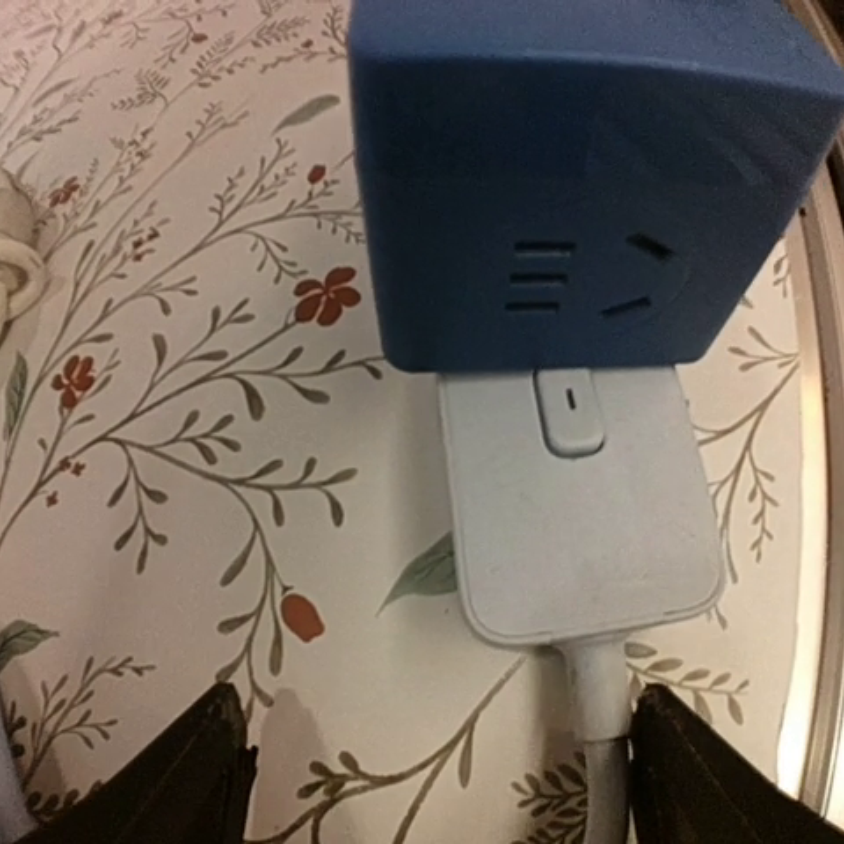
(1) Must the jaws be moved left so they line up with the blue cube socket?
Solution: no
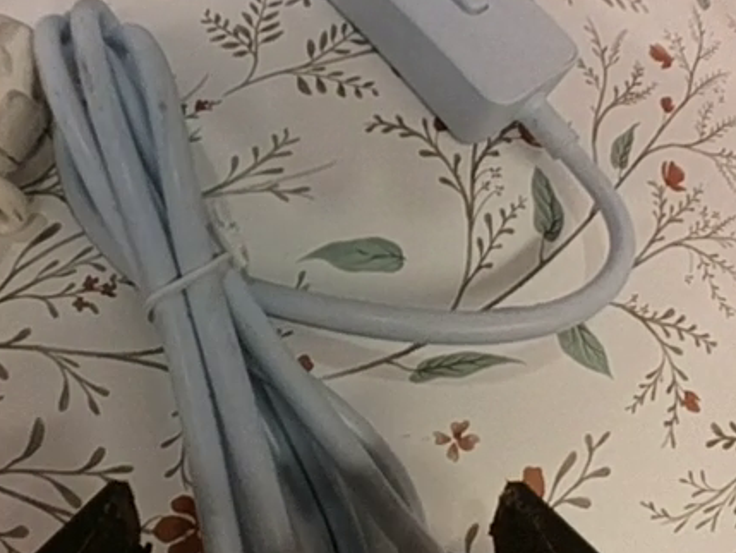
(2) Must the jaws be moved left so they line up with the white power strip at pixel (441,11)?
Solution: no
